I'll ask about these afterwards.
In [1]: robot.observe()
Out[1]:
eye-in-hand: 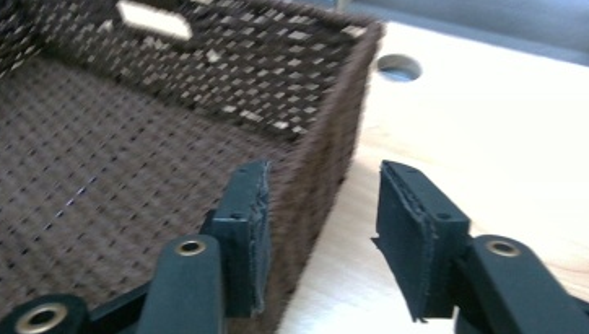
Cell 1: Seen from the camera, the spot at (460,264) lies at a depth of 7 centimeters.
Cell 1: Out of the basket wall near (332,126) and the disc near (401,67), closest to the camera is the basket wall.
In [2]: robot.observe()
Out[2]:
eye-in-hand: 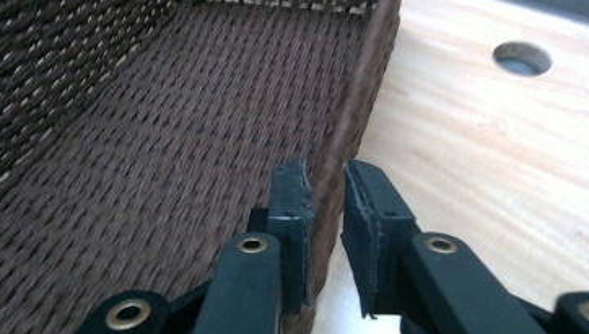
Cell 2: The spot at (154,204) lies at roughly 26 centimeters from the camera.
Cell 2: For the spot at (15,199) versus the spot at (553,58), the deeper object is the spot at (553,58).
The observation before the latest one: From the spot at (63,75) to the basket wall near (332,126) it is 31 centimeters.
